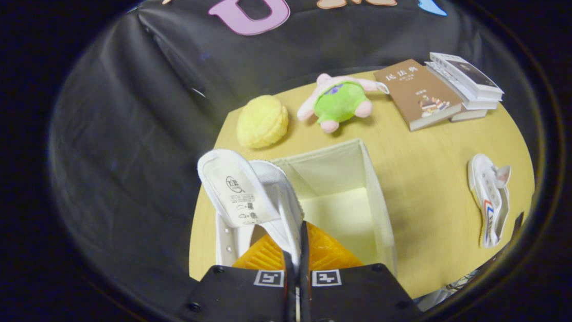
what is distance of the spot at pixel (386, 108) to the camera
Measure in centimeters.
about 37.5 cm
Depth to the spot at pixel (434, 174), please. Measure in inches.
about 9.5 in
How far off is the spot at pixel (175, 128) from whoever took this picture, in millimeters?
about 617 mm
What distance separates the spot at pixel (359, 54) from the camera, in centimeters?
about 53.4 cm
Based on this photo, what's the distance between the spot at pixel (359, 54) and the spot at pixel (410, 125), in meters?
about 0.492 m
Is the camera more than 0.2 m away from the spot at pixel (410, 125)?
yes
